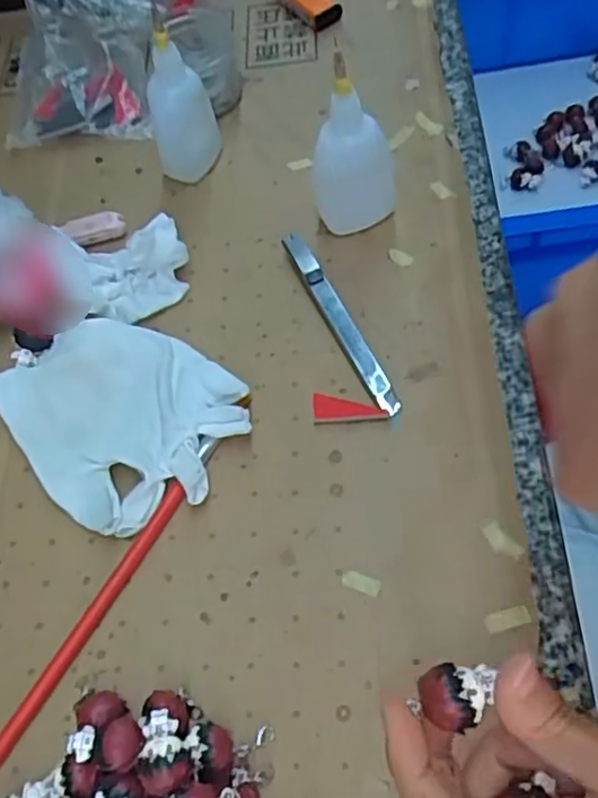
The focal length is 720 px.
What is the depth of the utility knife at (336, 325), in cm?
38.4
